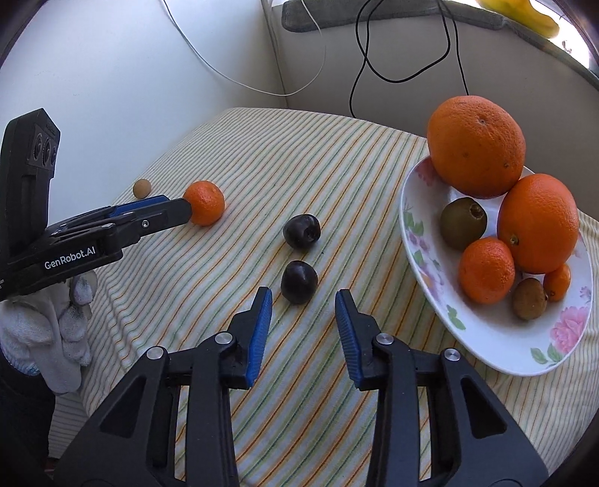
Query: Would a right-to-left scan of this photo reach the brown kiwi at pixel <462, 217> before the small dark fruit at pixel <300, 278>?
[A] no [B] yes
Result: [B] yes
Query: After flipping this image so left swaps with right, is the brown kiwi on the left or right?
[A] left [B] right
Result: [A] left
